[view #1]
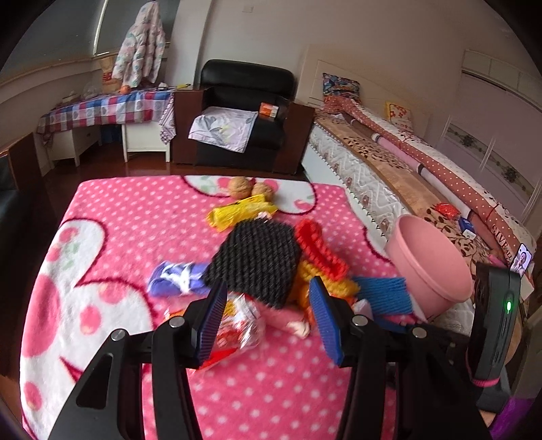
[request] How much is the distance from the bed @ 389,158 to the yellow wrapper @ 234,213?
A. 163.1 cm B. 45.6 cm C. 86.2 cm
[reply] C
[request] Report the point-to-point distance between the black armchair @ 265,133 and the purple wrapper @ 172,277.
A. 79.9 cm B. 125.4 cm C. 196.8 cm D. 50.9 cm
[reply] B
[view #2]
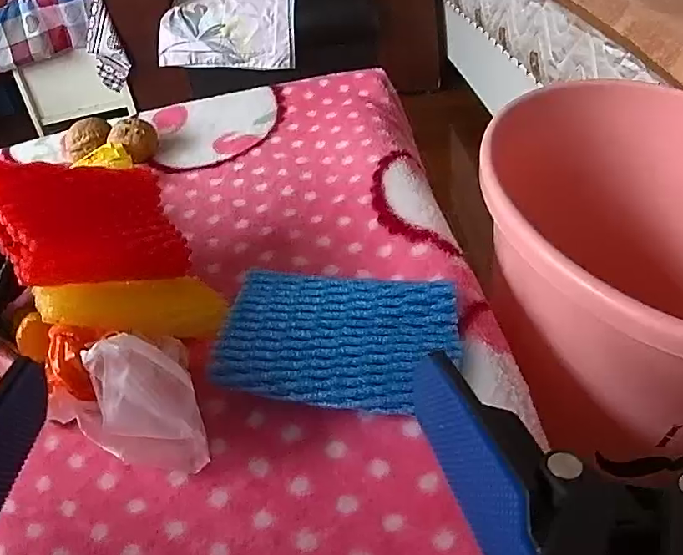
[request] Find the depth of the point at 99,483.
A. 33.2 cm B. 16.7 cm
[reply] B
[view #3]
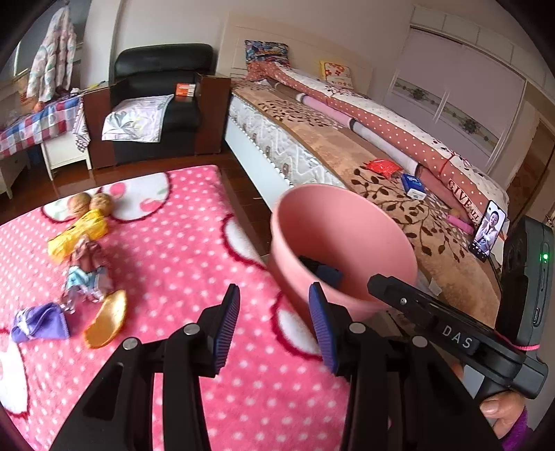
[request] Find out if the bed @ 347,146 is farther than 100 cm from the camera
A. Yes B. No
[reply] B
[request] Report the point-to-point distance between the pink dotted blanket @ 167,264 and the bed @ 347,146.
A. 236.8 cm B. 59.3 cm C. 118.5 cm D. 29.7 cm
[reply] B
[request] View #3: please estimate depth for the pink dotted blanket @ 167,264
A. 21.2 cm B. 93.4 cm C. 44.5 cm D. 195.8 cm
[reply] A
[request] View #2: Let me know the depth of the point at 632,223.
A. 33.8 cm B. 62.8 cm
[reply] A
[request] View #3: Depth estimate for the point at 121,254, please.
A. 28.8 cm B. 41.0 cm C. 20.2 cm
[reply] C
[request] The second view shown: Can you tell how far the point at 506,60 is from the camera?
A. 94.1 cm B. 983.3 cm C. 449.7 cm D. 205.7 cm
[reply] A
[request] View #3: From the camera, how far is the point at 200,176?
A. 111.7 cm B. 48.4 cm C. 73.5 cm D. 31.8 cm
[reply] D
